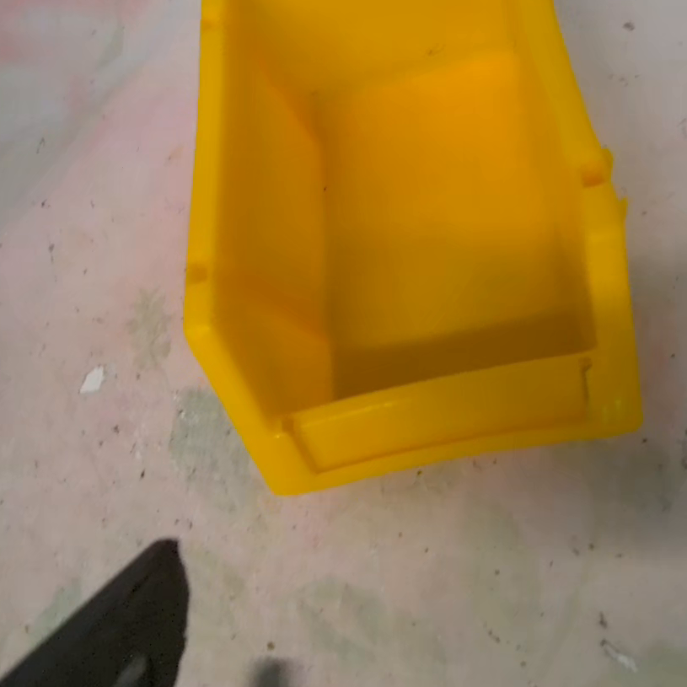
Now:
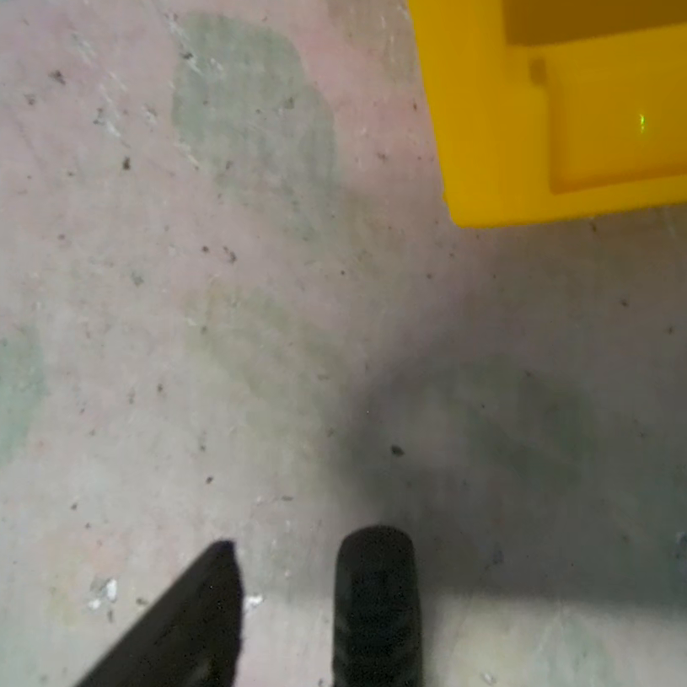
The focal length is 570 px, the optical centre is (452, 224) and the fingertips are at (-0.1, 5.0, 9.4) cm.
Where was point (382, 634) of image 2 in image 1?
out of view
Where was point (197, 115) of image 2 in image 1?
[181, 443]
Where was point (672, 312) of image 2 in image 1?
[427, 539]
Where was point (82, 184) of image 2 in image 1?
[119, 488]
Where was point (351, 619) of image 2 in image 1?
out of view
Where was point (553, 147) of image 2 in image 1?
[305, 454]
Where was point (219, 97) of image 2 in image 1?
[193, 432]
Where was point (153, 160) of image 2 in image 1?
[156, 471]
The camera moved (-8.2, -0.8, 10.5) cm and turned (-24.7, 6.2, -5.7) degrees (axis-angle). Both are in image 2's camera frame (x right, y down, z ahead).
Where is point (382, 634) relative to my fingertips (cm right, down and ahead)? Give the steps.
In image 1: out of view, so can't triangulate
Estimated depth ≈ 10.2 cm
Right of the camera ≈ -1.3 cm
Down from the camera ≈ 6.9 cm
Offset = (right, down, depth) - fingertips = (-1.3, 6.9, 10.2) - (-0.1, 5.0, 9.4) = (-1.2, 1.9, 0.8) cm
Between the fingers? no
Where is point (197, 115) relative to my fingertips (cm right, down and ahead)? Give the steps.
In image 1: (181, 443)
Lens distortion: small
Without the rotation = (181, 443) rotated by (24.7, -6.2, 5.7) degrees = (111, 162)
Shift in x = 111 - 197 = -86 px
Pixels from centre = 111 - 452 = -341 px
Depth = (focal length × move right - pixels from centre × move ahead) / shift = (570 × (-8.2) - (-341) × 10.5) / (-86) = (-4674 - (-3580.5)) / (-86) = -1093.5 / (-86) = 12.7 cm
Right of the camera = (x - centre x) × depth / focal length = (197 - 452) × 12.7 / 570 = -5.7 cm
Down from the camera = (y - centre y) × depth / focal length = (115 - 224) × 12.7 / 570 = -2.4 cm
Offset = (right, down, depth) - fingertips = (-5.7, -2.4, 12.7) - (-0.1, 5.0, 9.4) = (-5.6, -7.4, 3.3) cm
Between the fingers? no
